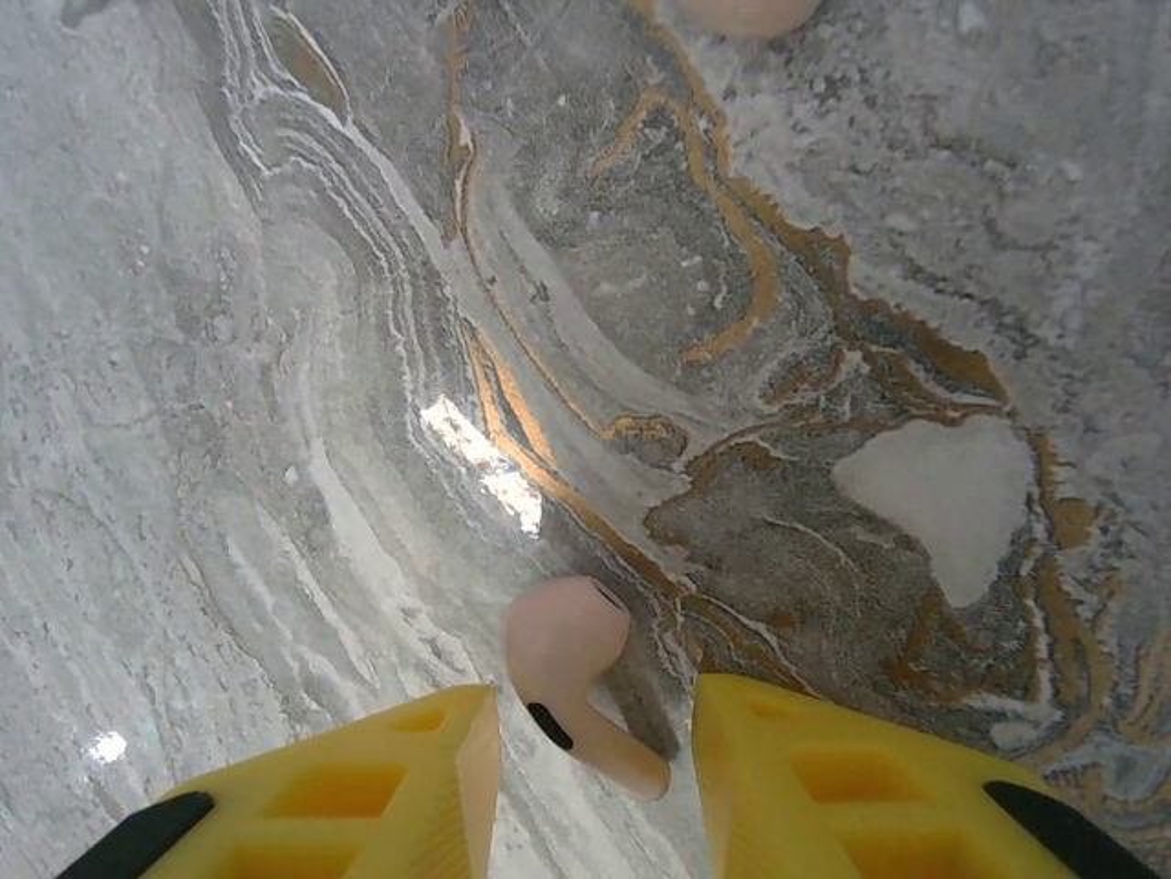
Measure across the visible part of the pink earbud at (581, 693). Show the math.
Actual span ≈ 2.5 cm
Endpoints: (552, 579), (601, 771)
Apparent span = √((601 − 552)² + (771 − 579)²) = 198 px
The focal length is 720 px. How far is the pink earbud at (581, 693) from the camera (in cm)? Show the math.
Distance from the camera = focal length × actual span ÷ apparent span = 720 × 2.5 ÷ 198 = 9.1 cm
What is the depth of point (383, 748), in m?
0.072
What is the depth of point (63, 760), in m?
0.147
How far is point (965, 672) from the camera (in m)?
0.082
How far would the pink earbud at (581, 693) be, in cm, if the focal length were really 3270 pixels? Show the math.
Distance from the camera = focal length × actual span ÷ apparent span = 3270 × 2.5 ÷ 198 = 41.3 cm
